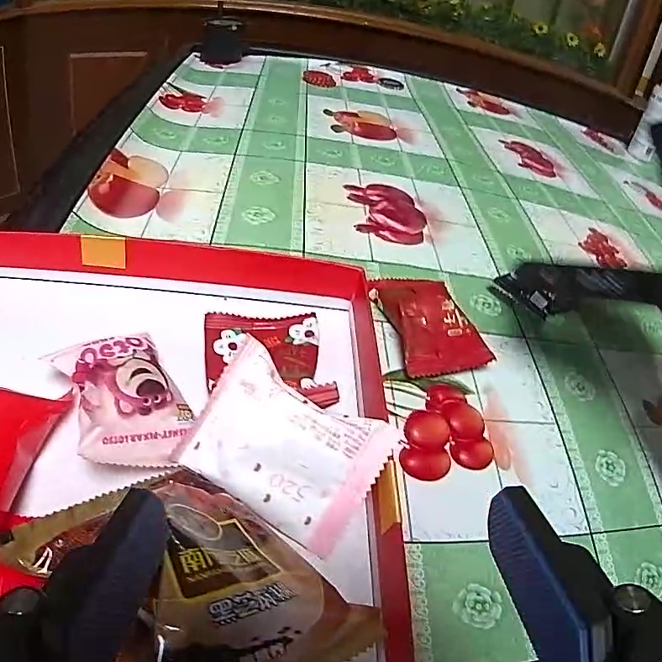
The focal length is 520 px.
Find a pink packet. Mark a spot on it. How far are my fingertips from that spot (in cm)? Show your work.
Where the fingertips would meet: pixel (324, 491), depth: about 13.1 cm
Pink packet: pixel (302, 463), depth: about 17.7 cm
Forward = object depth - fingertip depth = 17.7 - 13.1 = 4.6 cm
Right of the fingertips: about -0.8 cm
Down from the fingertips: about 0.2 cm
Distance = sqrt(forward^2 + right^2 + down^2) = sqrt(4.6^2 + (-0.8)^2 + 0.2^2) = 4.7 cm
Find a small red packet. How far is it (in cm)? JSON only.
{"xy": [442, 341], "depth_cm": 27.4}
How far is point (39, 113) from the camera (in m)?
1.20
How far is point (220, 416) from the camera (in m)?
0.18
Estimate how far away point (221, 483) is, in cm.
17.7
